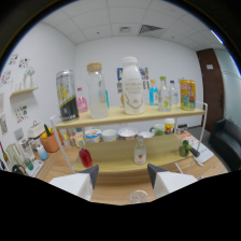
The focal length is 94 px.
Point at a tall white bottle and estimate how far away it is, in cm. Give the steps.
Pixel: (131, 85)
Edges: (121, 85), (142, 84)
Size in the image = √((142 - 121)² + (85 - 84)²) = 21 px
Actual size ≈ 5.0 cm
Distance from the camera = focal length × actual size / size in the image = 94 × 5.0 / 21 = 22.4 cm
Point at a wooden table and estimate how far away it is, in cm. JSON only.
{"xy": [115, 189], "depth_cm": 33.5}
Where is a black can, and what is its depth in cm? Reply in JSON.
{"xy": [67, 96], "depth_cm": 20.9}
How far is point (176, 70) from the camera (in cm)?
176.0
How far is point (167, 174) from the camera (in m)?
0.08
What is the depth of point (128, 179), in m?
0.39
